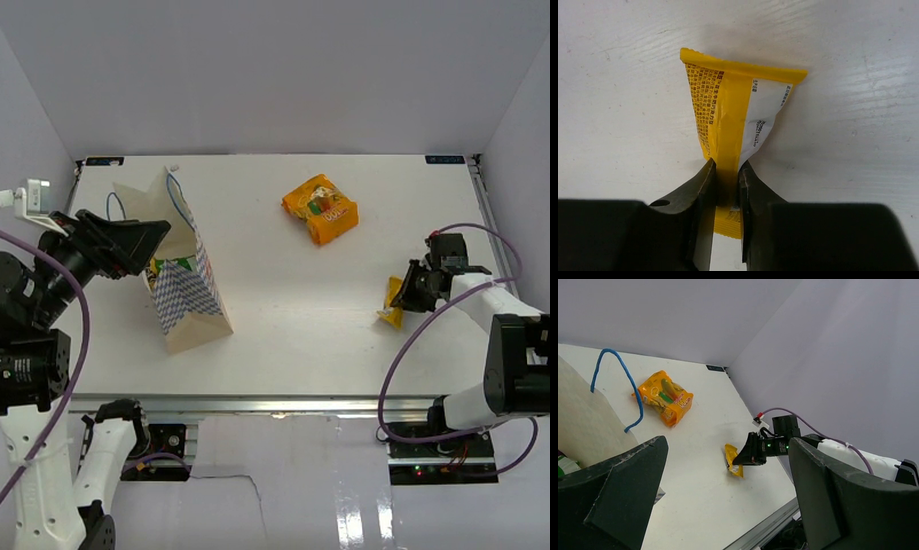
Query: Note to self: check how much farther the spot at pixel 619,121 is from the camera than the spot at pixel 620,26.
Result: 45 millimeters
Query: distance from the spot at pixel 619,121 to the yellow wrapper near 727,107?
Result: 127 millimeters
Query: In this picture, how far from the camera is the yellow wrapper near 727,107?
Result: 119 millimeters
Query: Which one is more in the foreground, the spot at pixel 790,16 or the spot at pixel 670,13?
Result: the spot at pixel 790,16
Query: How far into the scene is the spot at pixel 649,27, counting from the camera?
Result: 145 millimeters
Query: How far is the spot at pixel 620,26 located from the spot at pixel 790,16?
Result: 116 millimeters
